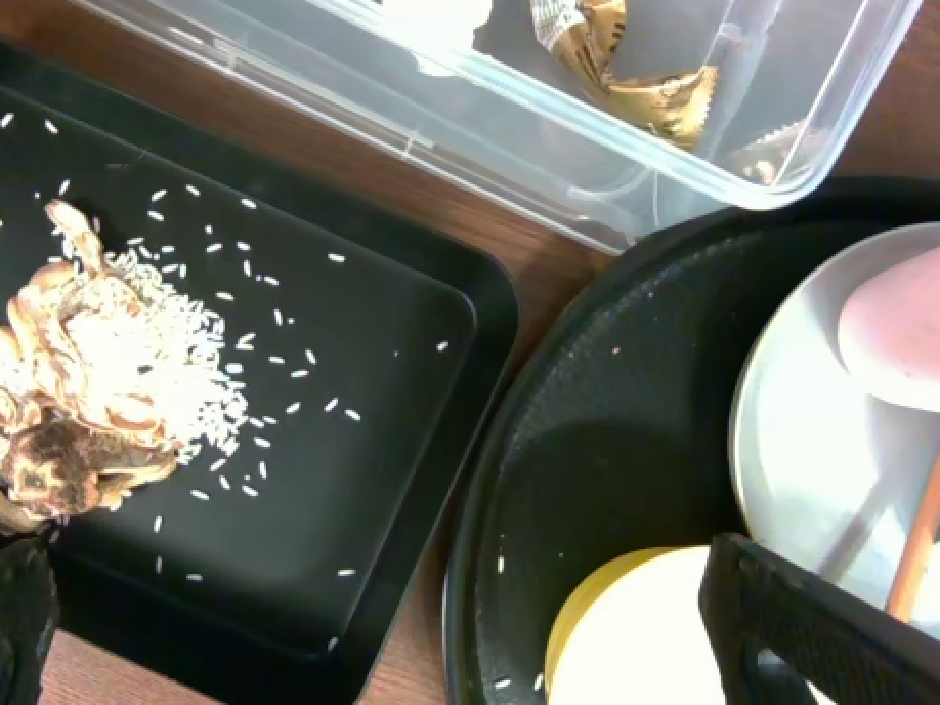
1. Suppose the picture were reflected as in a mirror. Where would the gripper sit relative to the gold wrapper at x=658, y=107, left or right?
Right
2. If the gripper pulled the gold wrapper sideways toward itself, which way would the gold wrapper slide, right or left, from the camera's view?
Left
